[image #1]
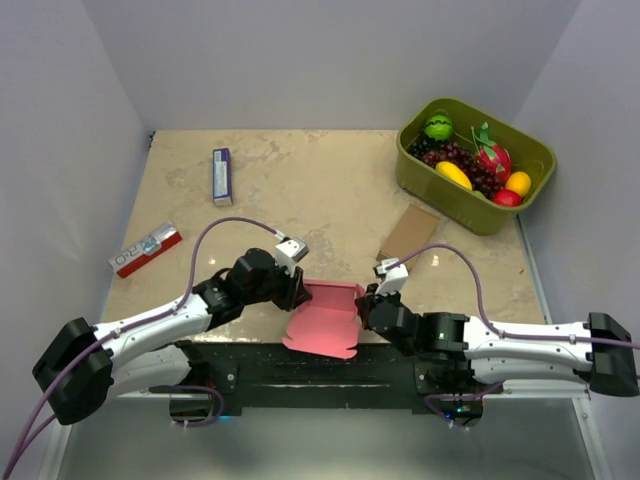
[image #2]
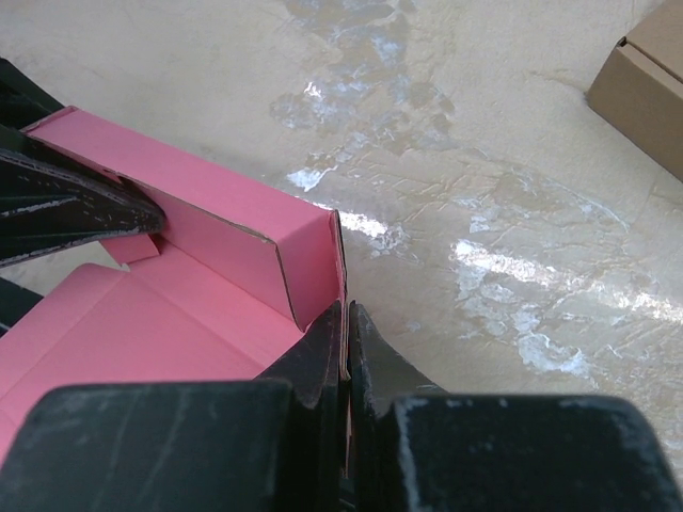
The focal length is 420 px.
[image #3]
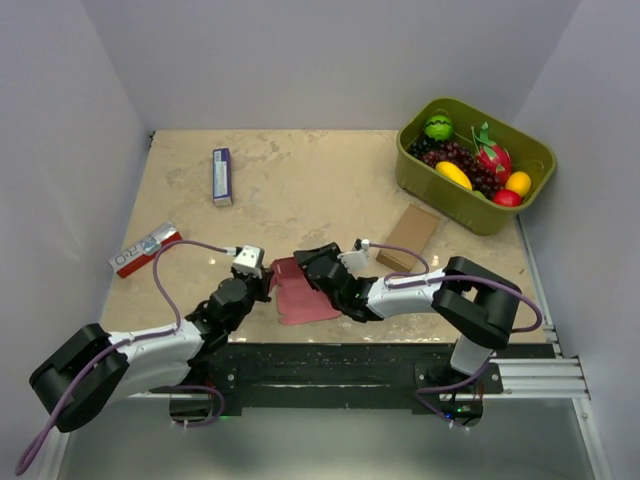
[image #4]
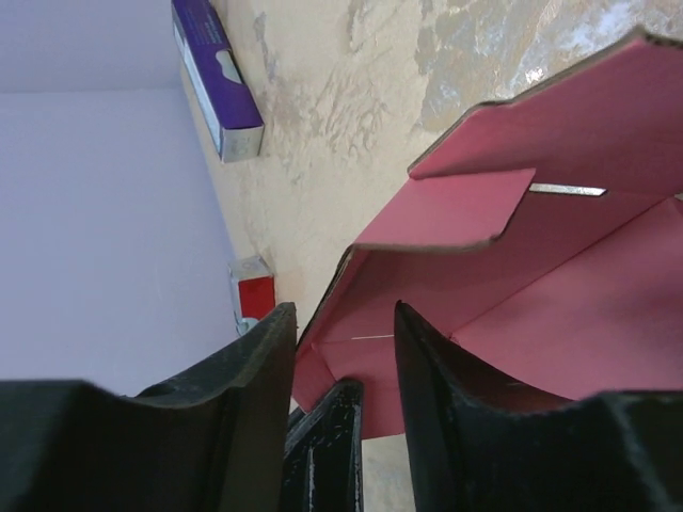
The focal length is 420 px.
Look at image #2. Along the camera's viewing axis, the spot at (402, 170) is 26.0 cm out.
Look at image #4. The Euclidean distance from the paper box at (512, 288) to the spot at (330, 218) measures 17.7 cm.
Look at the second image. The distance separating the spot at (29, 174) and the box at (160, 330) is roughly 8.1 cm.
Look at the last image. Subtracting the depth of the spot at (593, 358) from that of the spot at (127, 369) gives 41.8 cm.
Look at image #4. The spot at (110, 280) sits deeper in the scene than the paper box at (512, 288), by 42.8 cm.
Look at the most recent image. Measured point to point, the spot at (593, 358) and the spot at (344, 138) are 19.2 cm apart.
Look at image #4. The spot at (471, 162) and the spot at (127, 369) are 60.0 cm apart.
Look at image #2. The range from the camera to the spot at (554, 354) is 21.9 cm.
